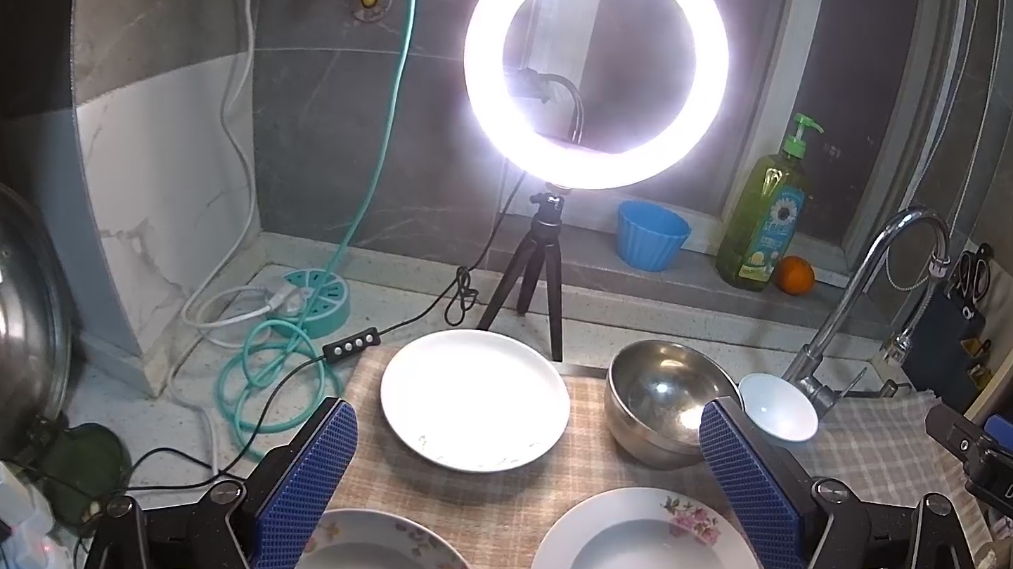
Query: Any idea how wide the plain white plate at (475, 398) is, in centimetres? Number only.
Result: 17.9
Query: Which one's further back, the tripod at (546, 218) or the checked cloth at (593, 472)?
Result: tripod
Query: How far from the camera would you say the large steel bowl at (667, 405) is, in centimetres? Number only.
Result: 42.5
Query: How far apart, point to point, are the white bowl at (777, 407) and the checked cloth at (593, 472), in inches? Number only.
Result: 9.3
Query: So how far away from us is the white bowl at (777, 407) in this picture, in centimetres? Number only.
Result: 42.3
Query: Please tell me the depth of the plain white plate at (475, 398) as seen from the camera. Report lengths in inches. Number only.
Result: 16.7
